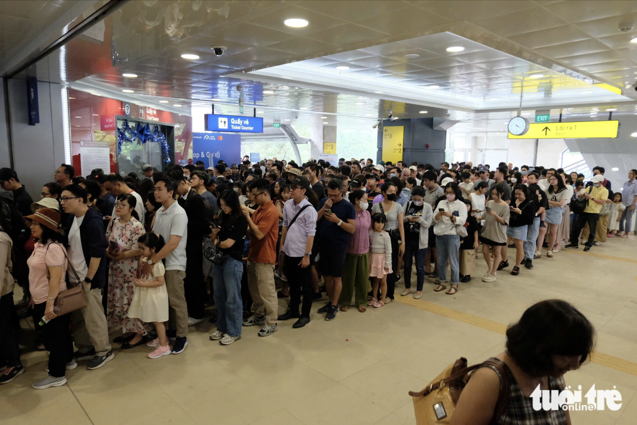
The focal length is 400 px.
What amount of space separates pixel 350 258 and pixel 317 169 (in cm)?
218

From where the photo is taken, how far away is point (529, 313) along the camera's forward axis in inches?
56.7

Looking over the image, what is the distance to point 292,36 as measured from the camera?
15.9 feet

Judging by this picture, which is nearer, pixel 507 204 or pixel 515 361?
pixel 515 361

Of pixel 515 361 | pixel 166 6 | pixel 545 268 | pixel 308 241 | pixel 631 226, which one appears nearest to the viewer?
pixel 515 361

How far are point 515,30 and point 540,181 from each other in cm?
540

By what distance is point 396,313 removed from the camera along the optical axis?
5023 mm

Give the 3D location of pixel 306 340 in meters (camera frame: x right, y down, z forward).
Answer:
(-0.13, 1.36, 4.25)

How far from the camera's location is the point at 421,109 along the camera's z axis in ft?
37.9

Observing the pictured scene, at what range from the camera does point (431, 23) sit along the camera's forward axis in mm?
4262

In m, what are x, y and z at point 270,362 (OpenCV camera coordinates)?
(-0.45, 1.42, 3.80)

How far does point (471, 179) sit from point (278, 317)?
19.4ft

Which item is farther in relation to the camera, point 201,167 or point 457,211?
point 201,167

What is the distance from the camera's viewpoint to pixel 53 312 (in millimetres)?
3148

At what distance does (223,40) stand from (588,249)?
856 centimetres

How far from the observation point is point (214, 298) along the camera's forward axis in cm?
429

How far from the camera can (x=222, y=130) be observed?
10352 mm

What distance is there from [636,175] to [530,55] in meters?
6.88

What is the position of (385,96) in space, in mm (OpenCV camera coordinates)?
(1644, -2836, 9820)

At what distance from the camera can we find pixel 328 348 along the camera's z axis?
4.09 meters

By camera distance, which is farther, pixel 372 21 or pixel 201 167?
pixel 201 167

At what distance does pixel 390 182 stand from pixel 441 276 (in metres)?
1.76

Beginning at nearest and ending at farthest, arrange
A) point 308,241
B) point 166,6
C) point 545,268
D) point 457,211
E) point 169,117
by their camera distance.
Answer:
point 166,6, point 308,241, point 457,211, point 545,268, point 169,117
